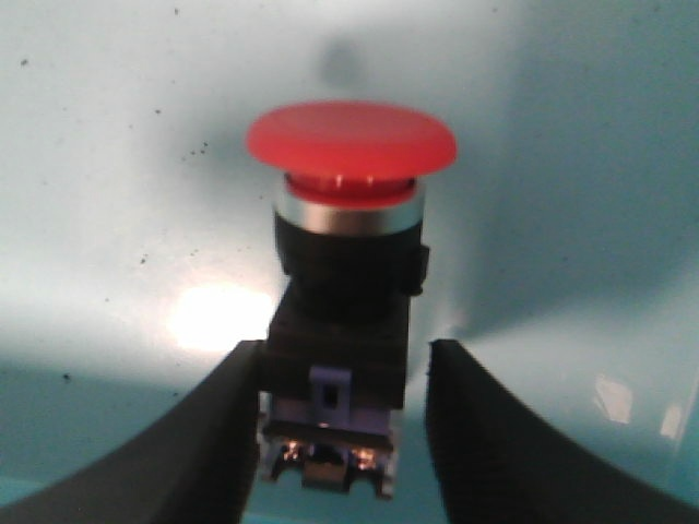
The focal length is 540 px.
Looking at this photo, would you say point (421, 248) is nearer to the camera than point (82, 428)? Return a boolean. true
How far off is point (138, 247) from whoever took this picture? 14.3cm
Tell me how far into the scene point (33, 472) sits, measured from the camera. 16.8cm
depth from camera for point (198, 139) 13.4cm
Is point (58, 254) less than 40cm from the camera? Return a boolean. true
